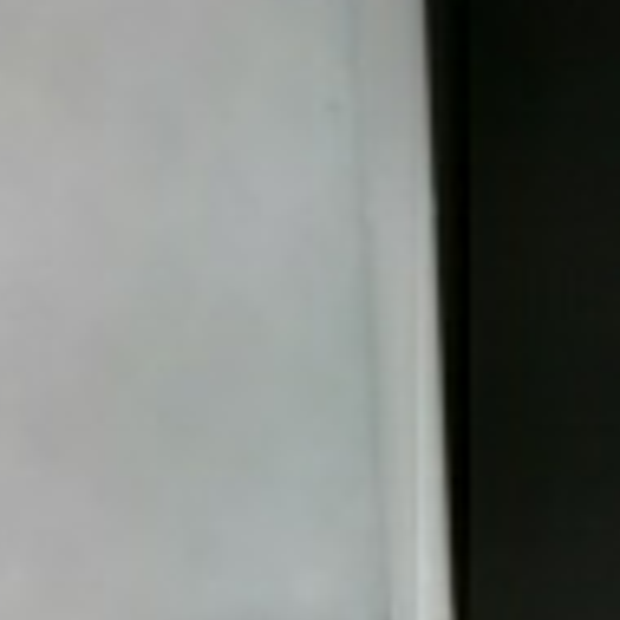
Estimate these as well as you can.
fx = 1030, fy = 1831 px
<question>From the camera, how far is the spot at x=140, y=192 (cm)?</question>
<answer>Close to 12.7 centimetres.</answer>
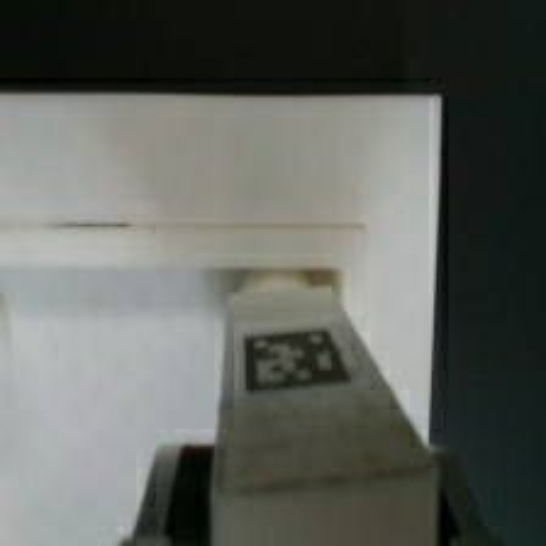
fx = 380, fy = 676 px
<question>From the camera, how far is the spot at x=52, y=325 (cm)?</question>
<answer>Close to 13.9 centimetres.</answer>
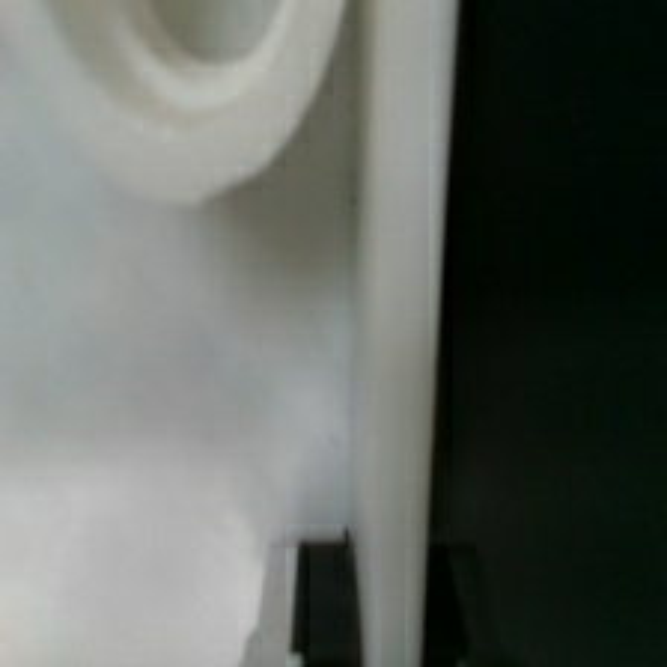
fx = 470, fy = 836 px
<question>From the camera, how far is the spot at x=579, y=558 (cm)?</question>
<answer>Close to 7.8 centimetres.</answer>
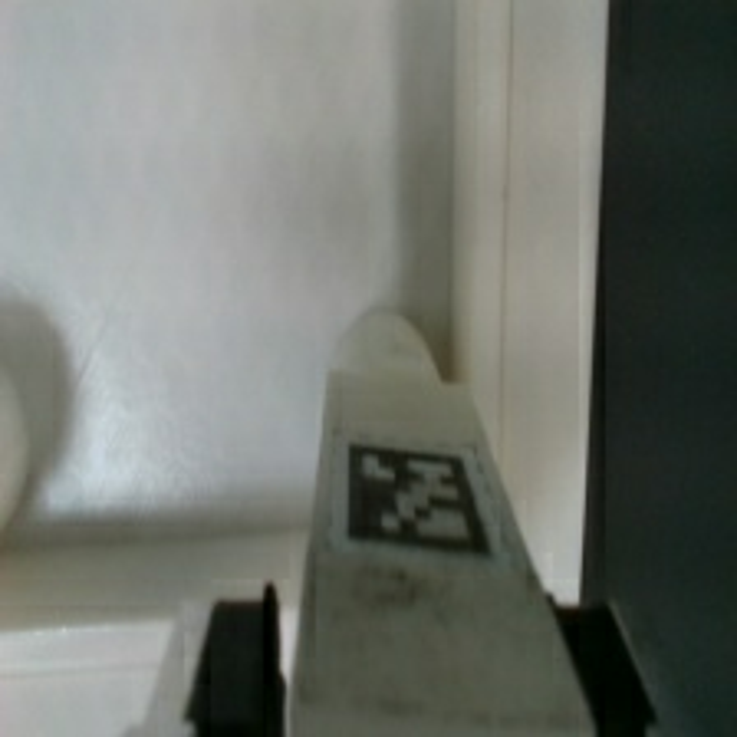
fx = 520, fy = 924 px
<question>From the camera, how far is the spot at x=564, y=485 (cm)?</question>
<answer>Close to 12.3 centimetres.</answer>
